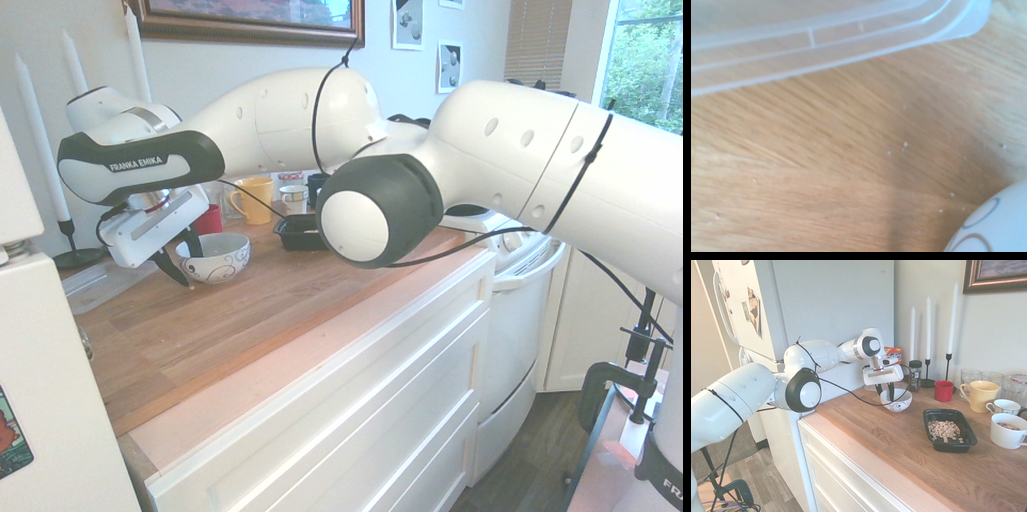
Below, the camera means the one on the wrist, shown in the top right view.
The range offset of the spot at pixel [980, 141] beyond the spot at pixel [790, 121] is 2.7 centimetres.
The picture puts the spot at pixel [834, 113] at a depth of 14.2 centimetres.
In camera coordinates, the spot at pixel [901, 224] has a depth of 15.4 centimetres.
The estimated depth of the spot at pixel [902, 88] from the camera is 15.1 centimetres.
Measured point to point, the spot at pixel [834, 113] and the spot at pixel [980, 141] are 7.4 centimetres apart.
The spot at pixel [848, 102] appears at a camera distance of 14.4 centimetres.
